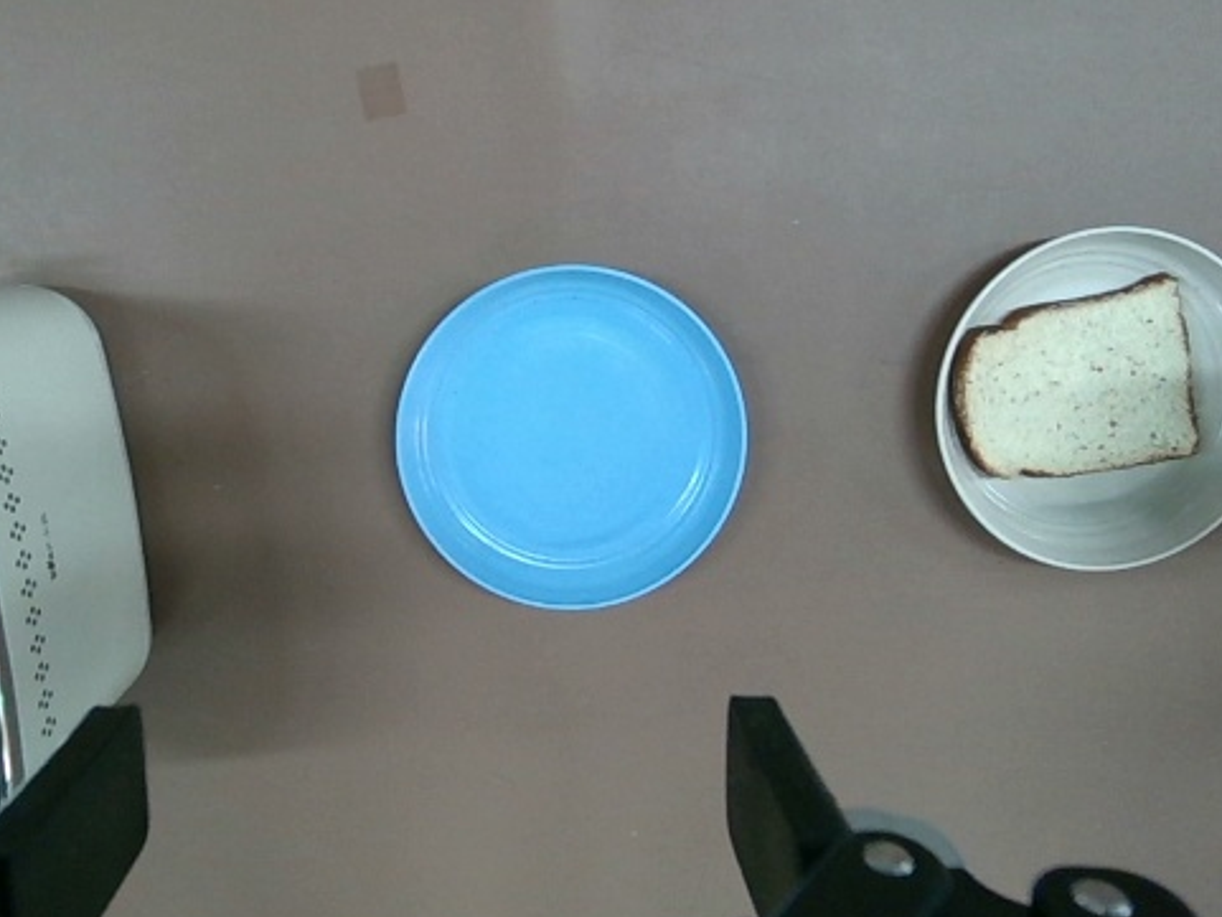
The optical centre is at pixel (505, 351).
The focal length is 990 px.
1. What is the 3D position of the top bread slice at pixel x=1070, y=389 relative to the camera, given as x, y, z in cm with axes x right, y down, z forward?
(32.3, 2.2, 55.9)
